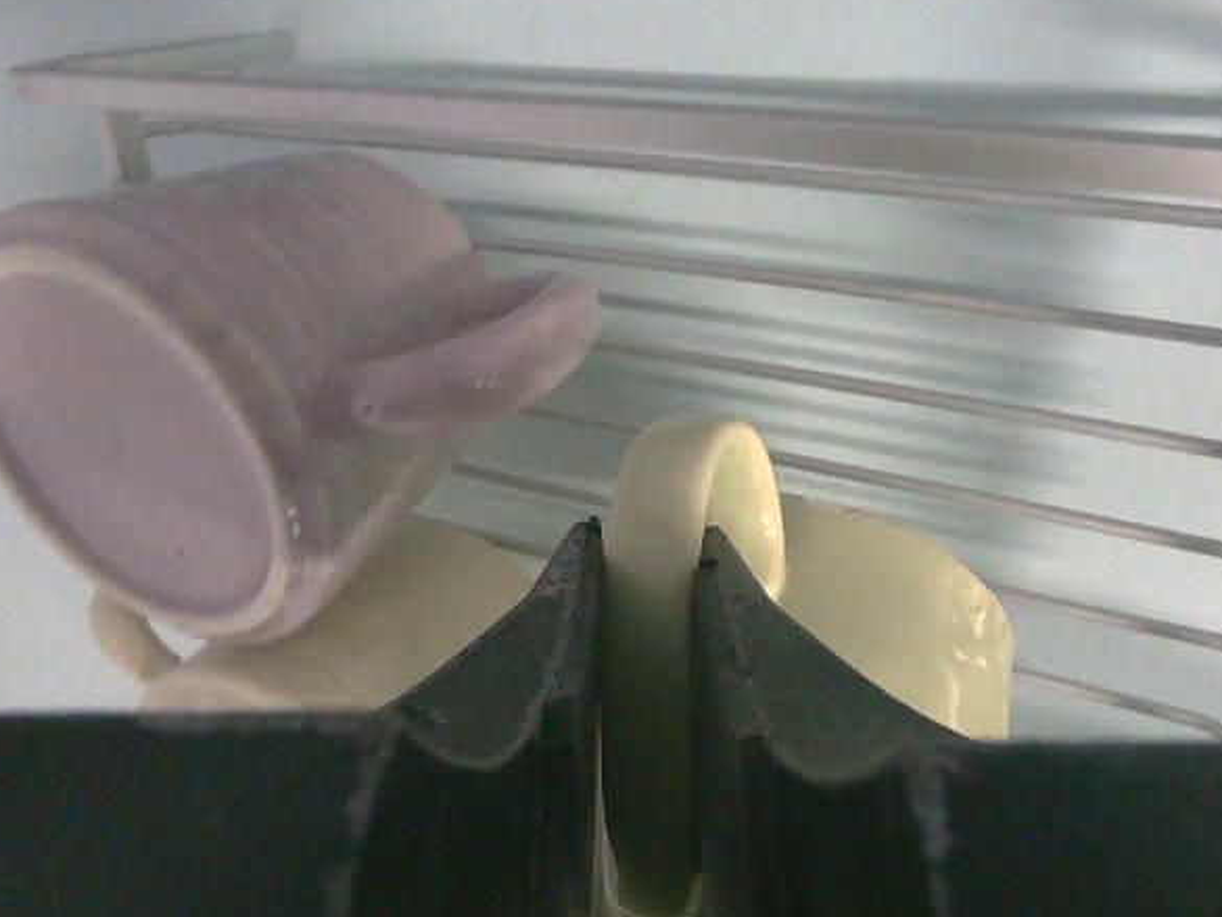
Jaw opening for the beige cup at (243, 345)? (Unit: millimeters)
117 millimeters
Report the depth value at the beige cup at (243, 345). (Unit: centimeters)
16.2 centimeters
